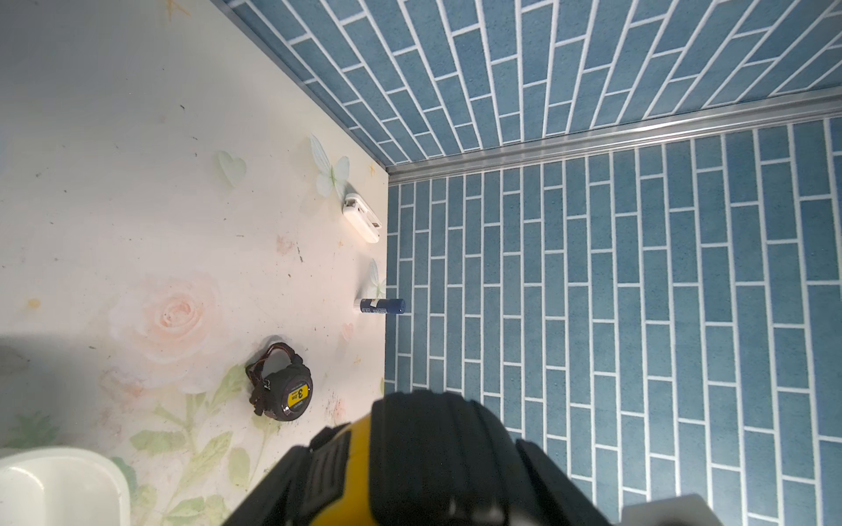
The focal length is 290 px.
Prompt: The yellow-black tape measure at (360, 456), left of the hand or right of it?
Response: left

